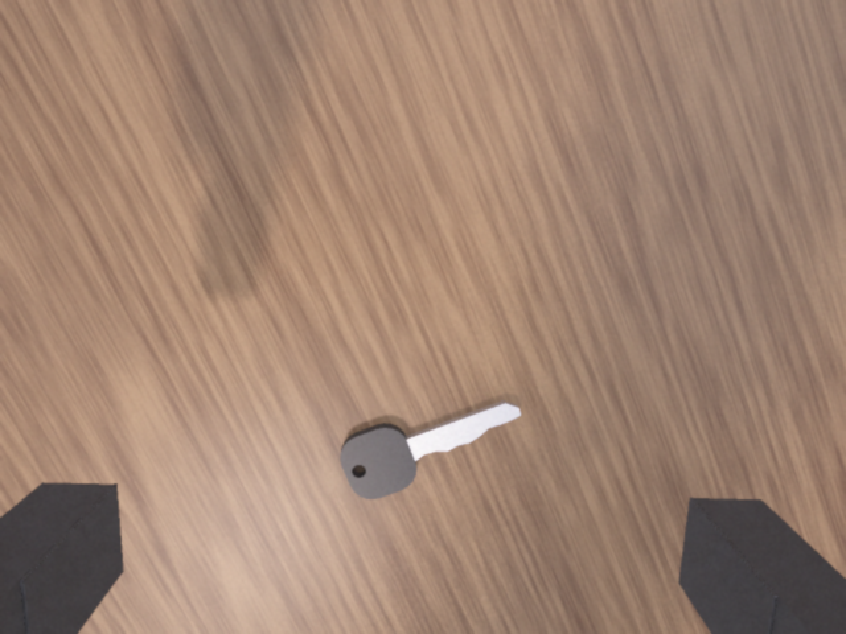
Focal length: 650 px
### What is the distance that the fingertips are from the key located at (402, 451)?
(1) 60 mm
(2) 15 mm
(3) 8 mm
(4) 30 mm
1

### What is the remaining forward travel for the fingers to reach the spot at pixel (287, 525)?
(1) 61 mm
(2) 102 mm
1

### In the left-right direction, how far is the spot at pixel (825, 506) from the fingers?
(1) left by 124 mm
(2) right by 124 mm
2

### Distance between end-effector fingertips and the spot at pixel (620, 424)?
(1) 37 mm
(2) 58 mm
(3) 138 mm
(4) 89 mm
4

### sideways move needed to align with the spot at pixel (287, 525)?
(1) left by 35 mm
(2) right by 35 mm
1

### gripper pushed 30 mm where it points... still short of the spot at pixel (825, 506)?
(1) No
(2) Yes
2

